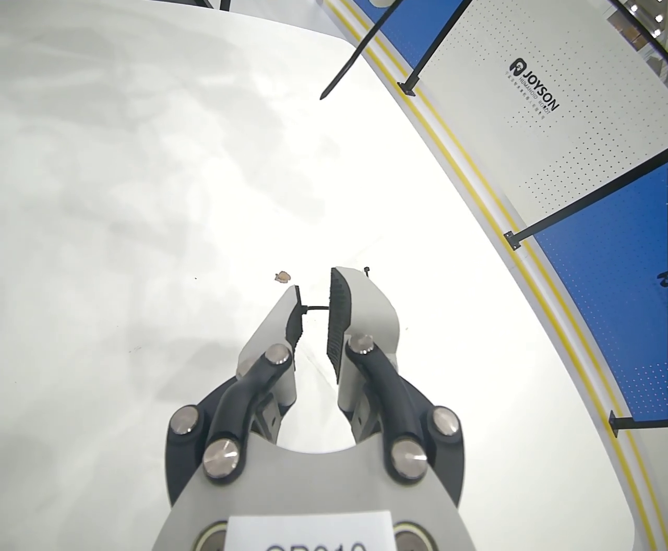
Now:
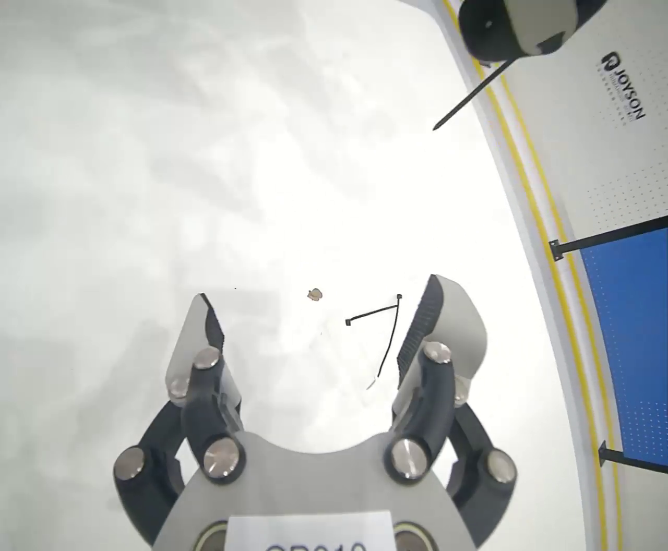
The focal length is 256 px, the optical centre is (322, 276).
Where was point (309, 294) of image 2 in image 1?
[276, 277]
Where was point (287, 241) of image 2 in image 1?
[246, 231]
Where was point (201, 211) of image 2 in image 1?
[153, 211]
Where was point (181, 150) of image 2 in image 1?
[128, 161]
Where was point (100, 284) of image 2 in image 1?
[49, 288]
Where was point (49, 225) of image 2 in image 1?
out of view
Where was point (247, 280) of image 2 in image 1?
[209, 270]
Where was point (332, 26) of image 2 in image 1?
[261, 57]
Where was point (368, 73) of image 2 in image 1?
[301, 91]
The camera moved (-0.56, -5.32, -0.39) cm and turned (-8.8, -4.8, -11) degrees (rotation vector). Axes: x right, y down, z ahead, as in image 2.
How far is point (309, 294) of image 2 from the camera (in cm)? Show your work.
Same point in image 1: (276, 277)
Lens distortion: small
Without the rotation = (276, 277) rotated by (8.8, 4.8, 11) degrees = (302, 231)
Shift in y = 231 - 294 = -63 px
Pixels from centre = 231 - 276 = -45 px
Depth = (focal length × move down - pixels from centre × move ahead) / shift = (256 × (-5.32) - (-45) × (-0.39)) / (-63) = (-1361.92 - 17.55) / (-63) = -1379.47 / (-63) = 21.9 cm
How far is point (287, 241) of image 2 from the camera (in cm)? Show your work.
Same point in image 1: (246, 231)
Lens distortion: small
Without the rotation = (246, 231) rotated by (8.8, 4.8, 11) degrees = (280, 178)
Shift in y = 178 - 241 = -63 px
Pixels from centre = 178 - 276 = -98 px
Depth = (focal length × move down - pixels from centre × move ahead) / shift = (256 × (-5.32) - (-98) × (-0.39)) / (-63) = (-1361.92 - 38.22) / (-63) = -1400.14 / (-63) = 22.2 cm
